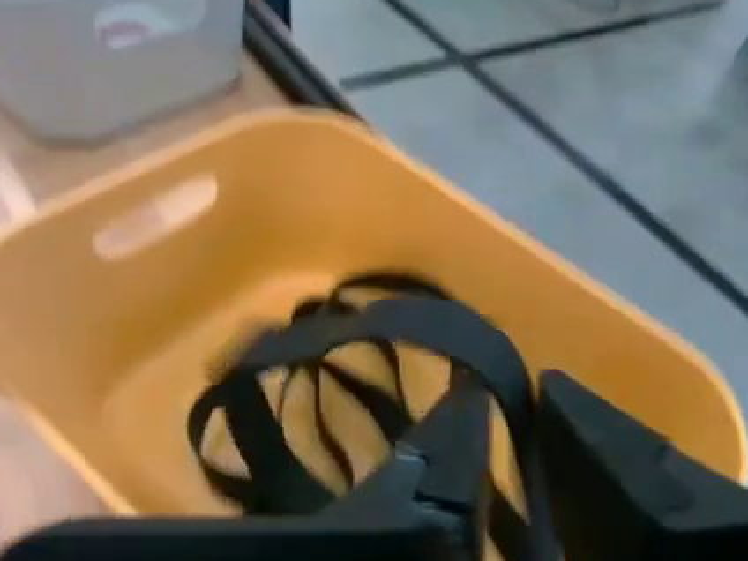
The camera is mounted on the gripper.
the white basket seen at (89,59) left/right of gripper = left
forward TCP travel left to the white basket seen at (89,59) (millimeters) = 194
